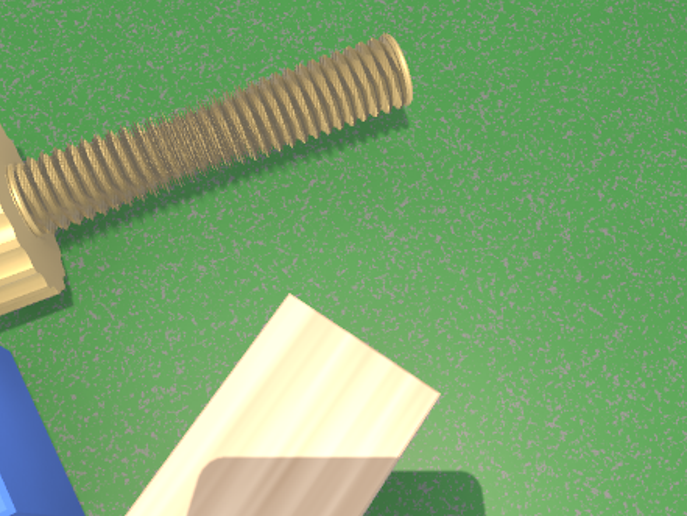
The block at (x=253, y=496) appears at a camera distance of 161mm.
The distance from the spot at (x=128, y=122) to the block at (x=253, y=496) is 126mm.
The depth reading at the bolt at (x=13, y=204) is 199mm.
